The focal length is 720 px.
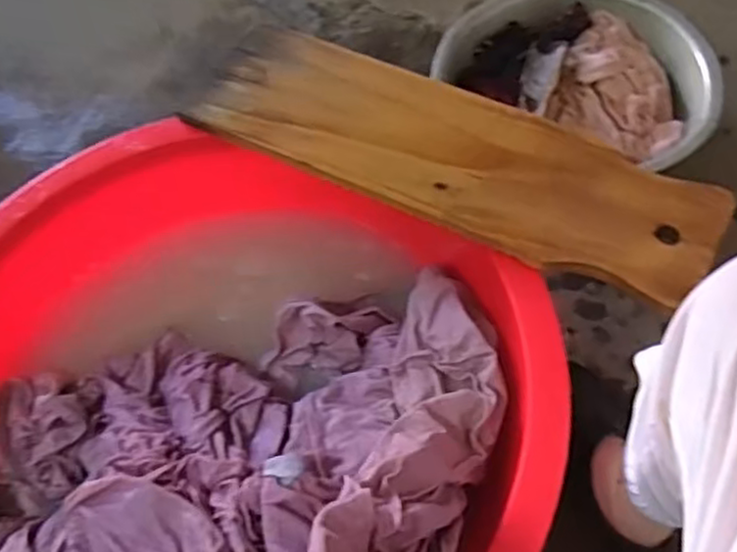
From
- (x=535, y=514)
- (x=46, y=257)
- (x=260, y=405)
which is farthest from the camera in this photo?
(x=46, y=257)

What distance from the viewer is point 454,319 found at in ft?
2.42

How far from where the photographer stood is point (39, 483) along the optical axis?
2.538 feet

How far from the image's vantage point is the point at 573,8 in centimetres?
96.4

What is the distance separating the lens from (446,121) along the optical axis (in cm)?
78.3

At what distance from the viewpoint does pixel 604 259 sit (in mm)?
693

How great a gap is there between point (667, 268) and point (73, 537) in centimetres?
60.9

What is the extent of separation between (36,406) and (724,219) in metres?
0.75

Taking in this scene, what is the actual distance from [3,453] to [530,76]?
763 millimetres

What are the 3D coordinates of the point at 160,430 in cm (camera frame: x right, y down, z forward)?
(-21.1, 15.7, 74.3)

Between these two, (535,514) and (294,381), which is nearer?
(535,514)

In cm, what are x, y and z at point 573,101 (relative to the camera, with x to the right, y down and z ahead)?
(26.5, -22.6, 91.0)

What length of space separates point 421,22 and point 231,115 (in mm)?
434

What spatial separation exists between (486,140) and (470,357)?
23.4cm

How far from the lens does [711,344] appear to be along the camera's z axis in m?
0.40

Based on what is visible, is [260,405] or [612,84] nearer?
[260,405]

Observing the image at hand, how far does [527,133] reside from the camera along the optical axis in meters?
0.76

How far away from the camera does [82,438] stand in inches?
31.20

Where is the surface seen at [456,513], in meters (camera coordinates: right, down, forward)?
(0.075, 0.202, 0.607)

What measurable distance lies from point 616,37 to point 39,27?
2.943 ft

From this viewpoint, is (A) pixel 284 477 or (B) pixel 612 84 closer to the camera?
(A) pixel 284 477

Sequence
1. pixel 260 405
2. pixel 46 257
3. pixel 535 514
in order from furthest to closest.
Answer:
pixel 46 257
pixel 260 405
pixel 535 514

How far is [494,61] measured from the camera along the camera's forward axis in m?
0.97
